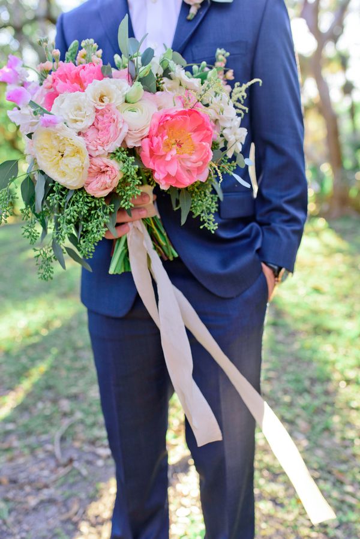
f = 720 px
Report the depth value at the cream silk ribbon near (185, 381). Roughly is fine.
=> 4 ft
